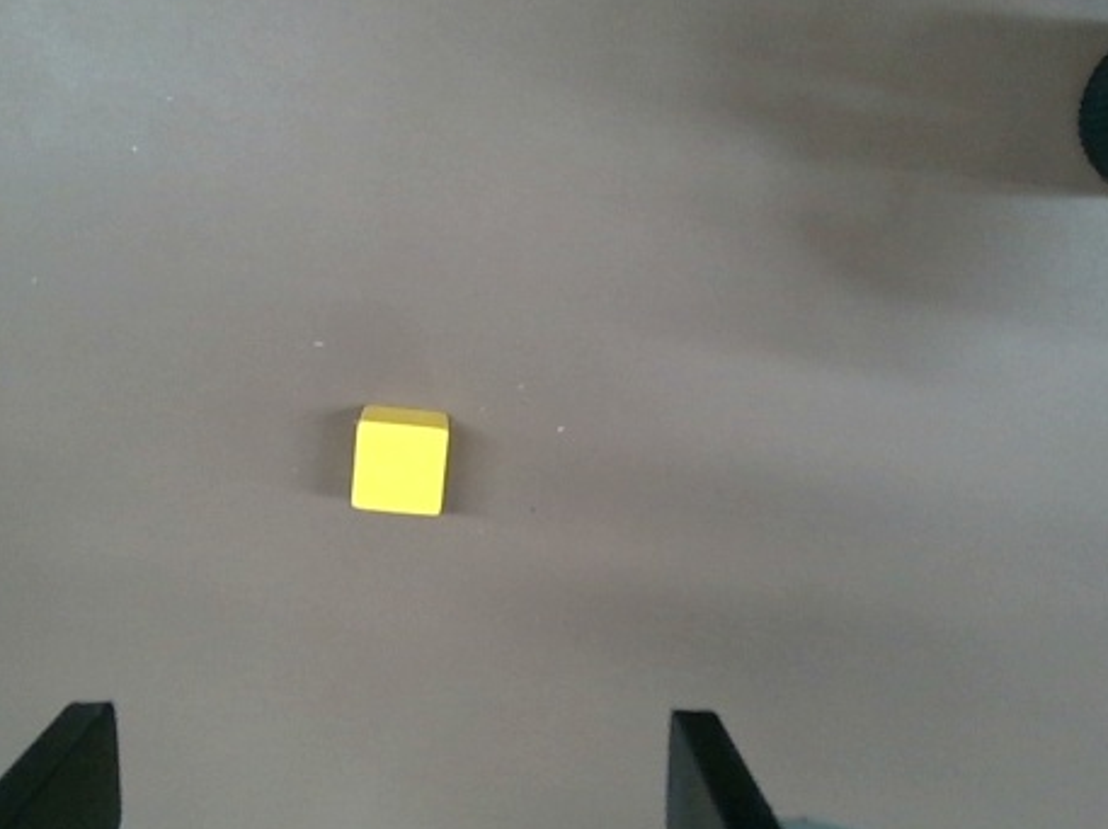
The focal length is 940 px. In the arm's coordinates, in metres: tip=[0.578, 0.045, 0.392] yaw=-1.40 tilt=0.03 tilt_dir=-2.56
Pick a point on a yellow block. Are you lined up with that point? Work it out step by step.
Yellow block: at (401, 442)
Spot straight below the gripper: (430, 393)
Error right in the image ≈ -0.016 m
Error up in the image ≈ -0.020 m
Image right, in the arm's axes = (cos(yaw), sin(yaw)) = (cos(-1.40), sin(-1.40)) = (0.170, -0.985)
Image up, in the arm's axes = (-sin(yaw), cos(yaw)) = (0.985, 0.170)
Move = error right · image right + error up · image up = -0.016 · (0.170, -0.985) + (-0.020) · (0.985, 0.170) = (-0.022, 0.012) m
New position = tip + move = (0.578, 0.045) + (-0.022, 0.012) = (0.556, 0.057) m
Length of the move = √((-0.022)² + 0.012²) = 0.025 m
Lined up (within 0.02 m)? 0.025 ≥ 0.02, so no
